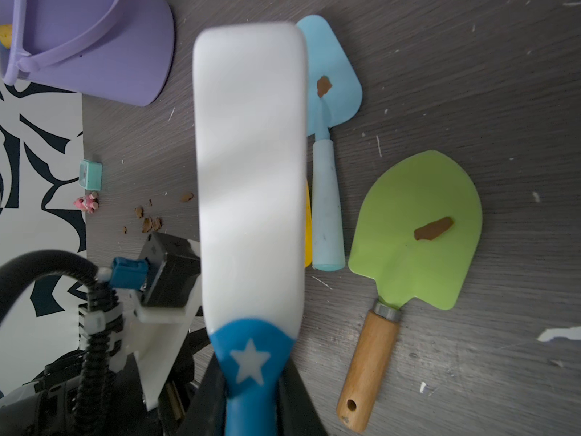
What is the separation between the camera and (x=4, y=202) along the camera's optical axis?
0.473 m

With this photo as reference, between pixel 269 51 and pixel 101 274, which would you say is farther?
pixel 101 274

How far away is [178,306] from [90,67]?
1.053 feet

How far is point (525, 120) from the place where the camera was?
0.164m

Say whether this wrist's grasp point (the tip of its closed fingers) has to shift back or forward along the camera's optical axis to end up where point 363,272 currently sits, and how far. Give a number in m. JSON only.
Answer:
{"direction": "forward", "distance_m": 0.114}

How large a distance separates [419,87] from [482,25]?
0.041m

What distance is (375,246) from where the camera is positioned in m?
0.202

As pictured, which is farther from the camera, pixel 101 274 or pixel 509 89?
pixel 509 89

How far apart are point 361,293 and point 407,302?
0.108ft

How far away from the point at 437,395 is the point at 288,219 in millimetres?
191

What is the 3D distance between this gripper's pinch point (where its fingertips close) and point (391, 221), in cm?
14.3

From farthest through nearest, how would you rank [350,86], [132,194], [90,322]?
1. [132,194]
2. [350,86]
3. [90,322]

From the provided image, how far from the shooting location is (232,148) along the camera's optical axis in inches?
2.68

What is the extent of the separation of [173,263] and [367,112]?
182mm

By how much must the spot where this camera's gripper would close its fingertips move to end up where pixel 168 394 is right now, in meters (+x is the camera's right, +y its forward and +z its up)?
(-0.063, 0.049, -0.053)

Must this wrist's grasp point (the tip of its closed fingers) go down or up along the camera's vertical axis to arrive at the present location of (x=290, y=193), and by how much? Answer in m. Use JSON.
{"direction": "up", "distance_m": 0.058}

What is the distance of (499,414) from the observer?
17.0 cm

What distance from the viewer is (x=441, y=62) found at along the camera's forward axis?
0.605ft

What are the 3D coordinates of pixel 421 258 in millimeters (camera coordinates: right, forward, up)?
(89, 185, -27)

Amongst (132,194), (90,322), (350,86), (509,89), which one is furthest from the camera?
(132,194)

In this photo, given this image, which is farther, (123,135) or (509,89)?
(123,135)

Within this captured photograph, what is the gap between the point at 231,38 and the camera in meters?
0.062

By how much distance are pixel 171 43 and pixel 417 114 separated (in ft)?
1.129

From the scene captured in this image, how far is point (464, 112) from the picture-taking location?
17.8cm

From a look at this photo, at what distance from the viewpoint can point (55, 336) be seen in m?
0.554

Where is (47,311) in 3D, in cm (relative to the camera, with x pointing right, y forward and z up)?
(-62.4, 53.9, -22.6)

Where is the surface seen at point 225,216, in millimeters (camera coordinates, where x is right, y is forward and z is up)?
(-20, 71, 1)
